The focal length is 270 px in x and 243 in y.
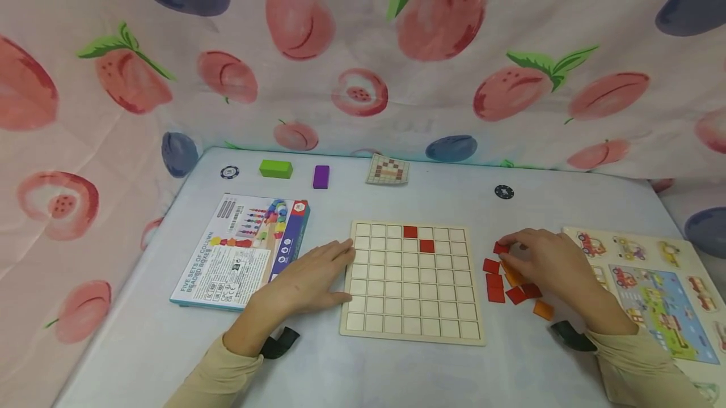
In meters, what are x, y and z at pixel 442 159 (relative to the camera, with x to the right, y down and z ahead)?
(0.182, -0.113, 0.609)

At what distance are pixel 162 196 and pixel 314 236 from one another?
0.302m

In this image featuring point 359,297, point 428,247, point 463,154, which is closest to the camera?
point 359,297

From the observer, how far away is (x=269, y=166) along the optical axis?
0.576 meters

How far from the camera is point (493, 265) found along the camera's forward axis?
1.578 ft

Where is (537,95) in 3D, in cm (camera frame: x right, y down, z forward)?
(27.2, -18.9, 42.1)

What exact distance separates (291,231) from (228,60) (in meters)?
0.320

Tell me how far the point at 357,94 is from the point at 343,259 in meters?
0.308

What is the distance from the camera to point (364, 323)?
0.426 metres

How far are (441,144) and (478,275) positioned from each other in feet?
0.950

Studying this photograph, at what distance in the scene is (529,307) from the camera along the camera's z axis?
17.39 inches

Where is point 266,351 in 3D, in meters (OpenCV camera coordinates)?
(-0.122, 0.209, 0.351)

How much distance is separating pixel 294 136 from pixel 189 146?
0.765 feet

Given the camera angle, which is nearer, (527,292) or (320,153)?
(527,292)

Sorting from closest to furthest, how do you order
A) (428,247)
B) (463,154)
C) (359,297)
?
(359,297) < (428,247) < (463,154)

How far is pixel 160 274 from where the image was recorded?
47.1 centimetres

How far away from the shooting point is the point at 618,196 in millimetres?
590

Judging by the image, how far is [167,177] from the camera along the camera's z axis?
52.0cm

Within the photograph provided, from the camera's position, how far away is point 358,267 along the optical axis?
476 mm

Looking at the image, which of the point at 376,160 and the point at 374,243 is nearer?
the point at 374,243

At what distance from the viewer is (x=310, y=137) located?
1.879ft

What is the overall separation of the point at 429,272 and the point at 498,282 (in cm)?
11.5
